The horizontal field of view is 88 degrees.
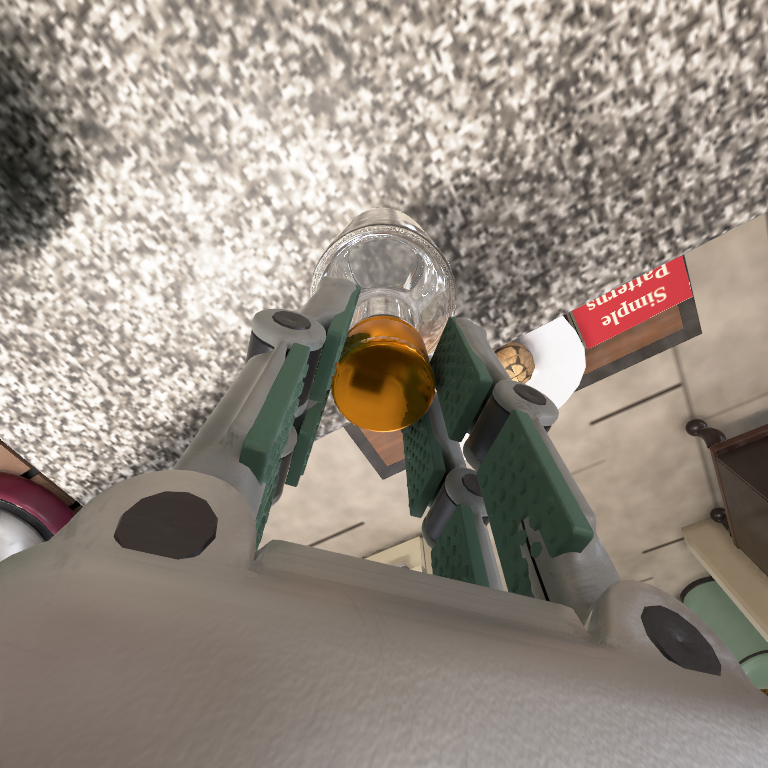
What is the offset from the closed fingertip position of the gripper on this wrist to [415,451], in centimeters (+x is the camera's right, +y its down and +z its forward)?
(1.1, 2.1, 0.1)

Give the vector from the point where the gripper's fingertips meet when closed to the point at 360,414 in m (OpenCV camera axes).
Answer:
(-0.007, 0.009, 0.000)

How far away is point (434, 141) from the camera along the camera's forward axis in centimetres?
32.7

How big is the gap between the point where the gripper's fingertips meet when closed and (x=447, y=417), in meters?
0.027

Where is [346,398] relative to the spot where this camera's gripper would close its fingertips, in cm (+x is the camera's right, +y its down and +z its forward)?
(-1.1, 0.4, -0.2)

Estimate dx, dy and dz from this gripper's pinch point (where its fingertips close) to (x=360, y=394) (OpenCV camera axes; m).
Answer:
(-0.007, 0.002, -0.003)

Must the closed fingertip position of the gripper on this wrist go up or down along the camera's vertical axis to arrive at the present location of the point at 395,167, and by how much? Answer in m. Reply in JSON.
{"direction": "up", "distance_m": 0.185}

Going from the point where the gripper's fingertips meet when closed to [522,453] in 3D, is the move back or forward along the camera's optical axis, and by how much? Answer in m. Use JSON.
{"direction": "back", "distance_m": 0.052}

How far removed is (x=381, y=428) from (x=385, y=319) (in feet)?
0.124

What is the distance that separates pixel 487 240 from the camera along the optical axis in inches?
14.26

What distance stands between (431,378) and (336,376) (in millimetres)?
30

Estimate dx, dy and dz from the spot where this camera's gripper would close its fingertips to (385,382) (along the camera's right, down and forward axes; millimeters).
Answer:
(1, -2, -5)

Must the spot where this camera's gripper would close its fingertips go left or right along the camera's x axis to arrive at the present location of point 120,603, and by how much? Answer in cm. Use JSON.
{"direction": "left", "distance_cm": 1.8}

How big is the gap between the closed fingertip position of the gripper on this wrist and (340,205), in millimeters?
274

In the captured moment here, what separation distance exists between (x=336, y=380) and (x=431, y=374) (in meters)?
0.030

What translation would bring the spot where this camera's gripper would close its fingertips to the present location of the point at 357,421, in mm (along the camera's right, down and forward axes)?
(-8, 11, 2)

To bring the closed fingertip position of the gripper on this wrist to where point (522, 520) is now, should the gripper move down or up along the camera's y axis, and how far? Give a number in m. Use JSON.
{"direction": "down", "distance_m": 0.023}

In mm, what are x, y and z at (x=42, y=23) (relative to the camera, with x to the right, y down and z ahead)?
(-254, -268, 293)

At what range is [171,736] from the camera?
23mm

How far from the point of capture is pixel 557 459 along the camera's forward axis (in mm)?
73
